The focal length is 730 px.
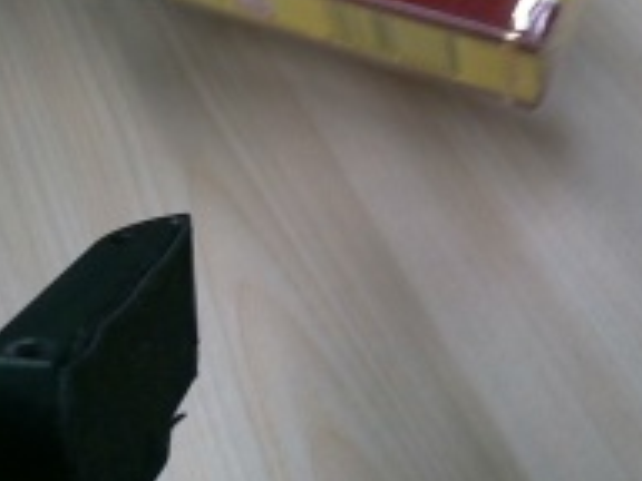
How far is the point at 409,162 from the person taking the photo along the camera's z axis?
20.2cm

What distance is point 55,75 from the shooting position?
0.781 ft

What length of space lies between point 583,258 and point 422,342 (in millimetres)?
46

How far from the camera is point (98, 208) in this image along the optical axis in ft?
0.70

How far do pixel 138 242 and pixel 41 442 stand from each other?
2.9 cm

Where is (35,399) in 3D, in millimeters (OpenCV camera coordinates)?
(-25, 14, 66)

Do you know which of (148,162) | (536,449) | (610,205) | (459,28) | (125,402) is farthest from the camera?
(148,162)

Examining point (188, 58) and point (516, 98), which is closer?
point (516, 98)

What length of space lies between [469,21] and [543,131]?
0.230 feet

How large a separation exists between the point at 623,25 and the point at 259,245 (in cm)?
12.6

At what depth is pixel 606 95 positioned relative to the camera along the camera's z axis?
0.656 feet

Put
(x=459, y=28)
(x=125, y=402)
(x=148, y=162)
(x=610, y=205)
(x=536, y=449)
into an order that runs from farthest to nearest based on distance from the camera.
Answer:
(x=148, y=162) > (x=610, y=205) > (x=536, y=449) > (x=459, y=28) > (x=125, y=402)

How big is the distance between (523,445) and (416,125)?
0.303 ft

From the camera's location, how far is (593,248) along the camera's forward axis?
18.2 cm

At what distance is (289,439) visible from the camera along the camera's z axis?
0.18m

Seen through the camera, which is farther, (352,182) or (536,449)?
(352,182)

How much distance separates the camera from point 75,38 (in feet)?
0.80

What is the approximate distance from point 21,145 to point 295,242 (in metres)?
0.09

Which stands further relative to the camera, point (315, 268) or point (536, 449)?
point (315, 268)

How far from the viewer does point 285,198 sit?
0.670ft

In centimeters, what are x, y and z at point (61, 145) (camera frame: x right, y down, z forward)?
(-7.8, -2.9, 22.6)

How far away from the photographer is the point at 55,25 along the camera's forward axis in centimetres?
24.8

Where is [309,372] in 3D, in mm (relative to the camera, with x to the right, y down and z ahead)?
(-2, 32, 183)
